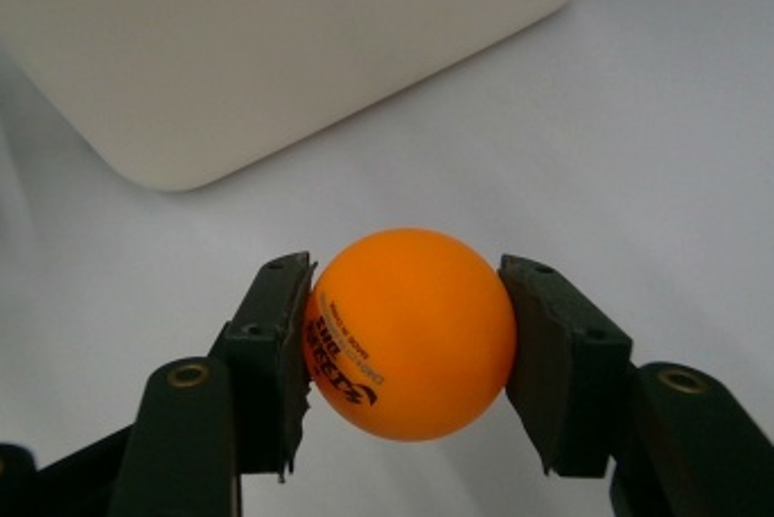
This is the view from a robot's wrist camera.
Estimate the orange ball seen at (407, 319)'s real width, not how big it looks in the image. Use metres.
0.036 m
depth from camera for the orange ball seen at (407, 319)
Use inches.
3.1 in
